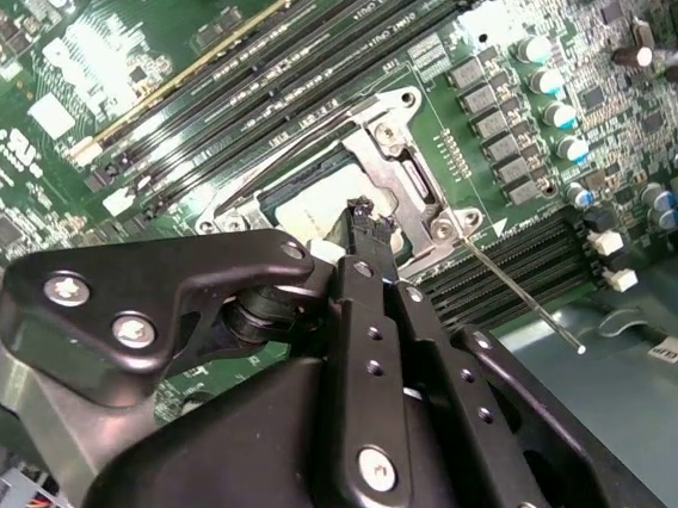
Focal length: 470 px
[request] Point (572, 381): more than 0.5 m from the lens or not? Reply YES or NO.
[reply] NO.
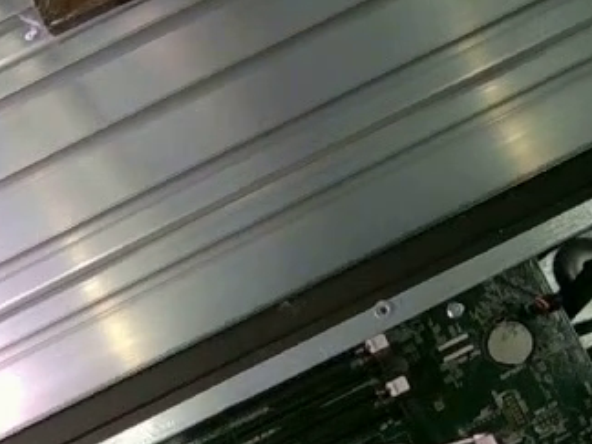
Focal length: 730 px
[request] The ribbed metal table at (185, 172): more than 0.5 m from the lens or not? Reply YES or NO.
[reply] NO.
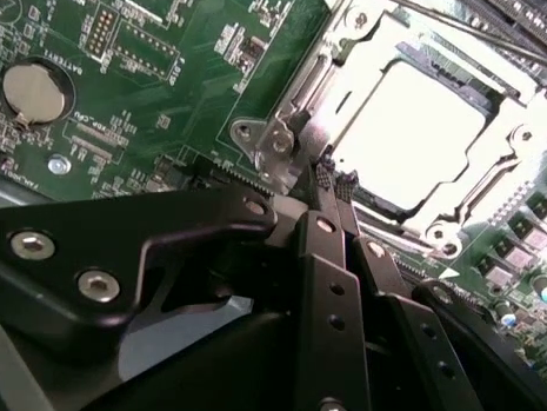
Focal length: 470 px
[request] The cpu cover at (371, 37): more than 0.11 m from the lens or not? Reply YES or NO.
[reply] YES.
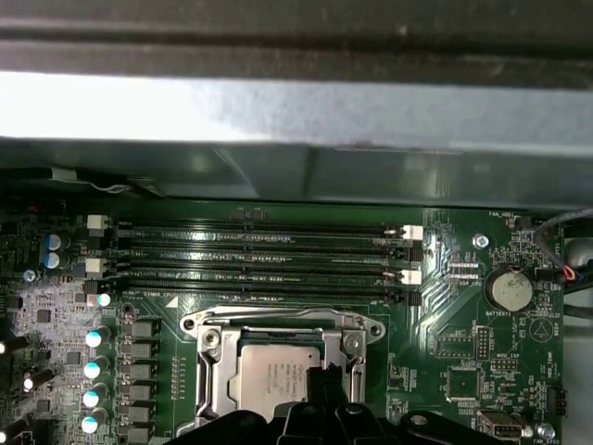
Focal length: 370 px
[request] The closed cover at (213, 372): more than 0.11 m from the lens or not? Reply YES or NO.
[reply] YES.
